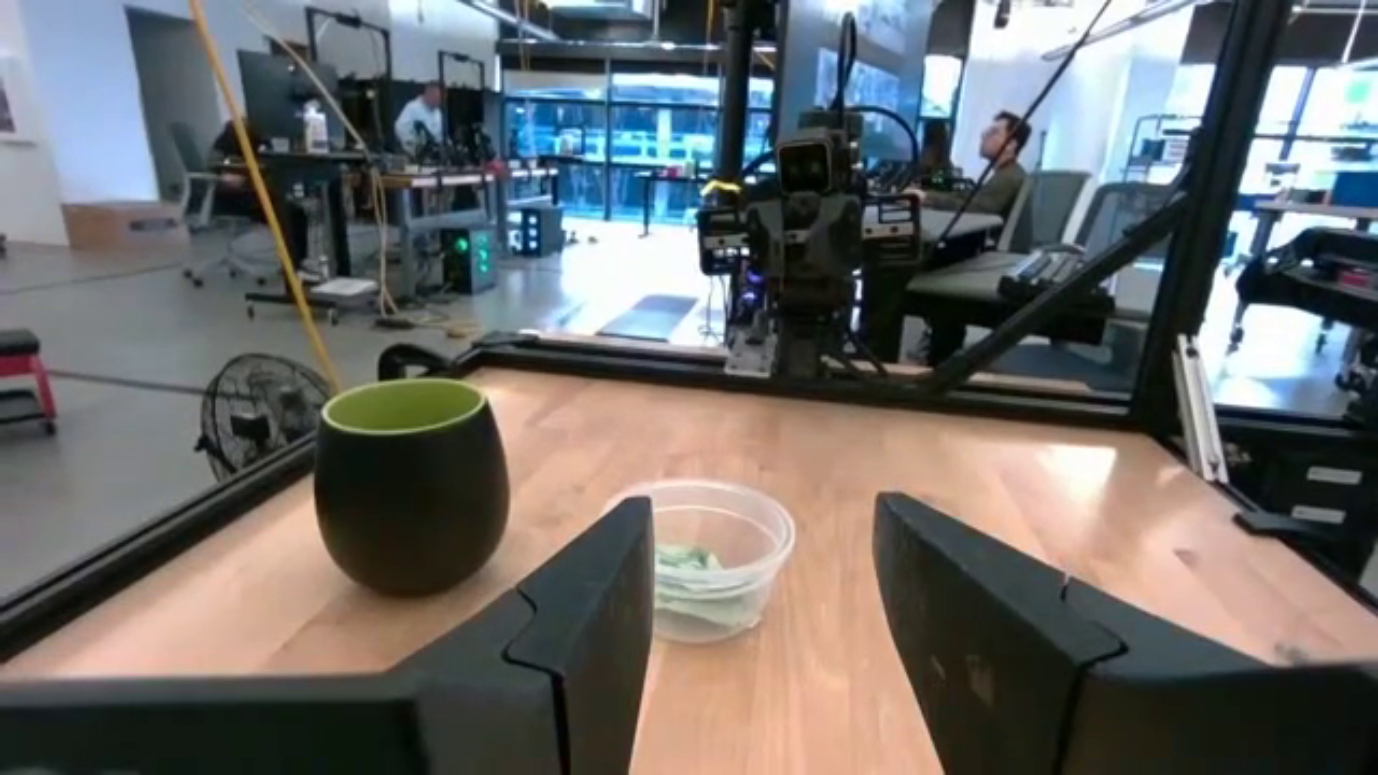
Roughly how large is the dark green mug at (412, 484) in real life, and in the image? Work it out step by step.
Physical size ≈ 12.6 cm
Endpoints: (412, 379), (412, 595)
Apparent size = 595 − 379 = 216 px
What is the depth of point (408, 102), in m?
4.796
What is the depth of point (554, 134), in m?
5.271
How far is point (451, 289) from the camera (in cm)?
540.8
